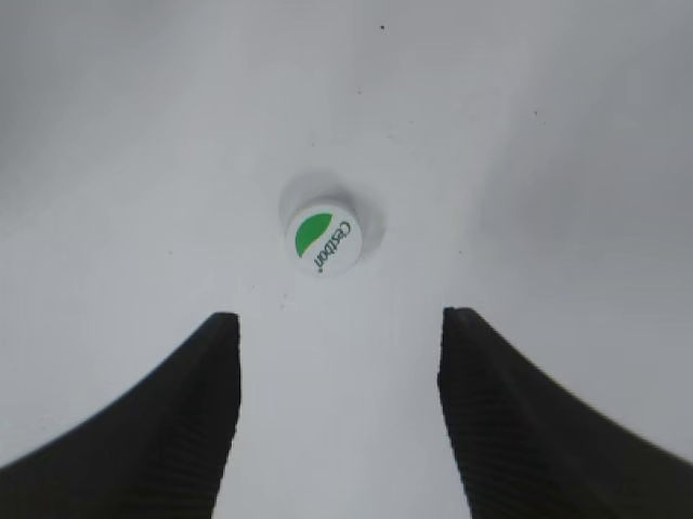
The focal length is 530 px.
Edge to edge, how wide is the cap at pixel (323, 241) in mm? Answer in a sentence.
The real width of the cap at pixel (323, 241) is roughly 27 millimeters.

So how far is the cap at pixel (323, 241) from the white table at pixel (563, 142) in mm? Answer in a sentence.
As the crow flies, the cap at pixel (323, 241) to the white table at pixel (563, 142) is 99 millimeters.

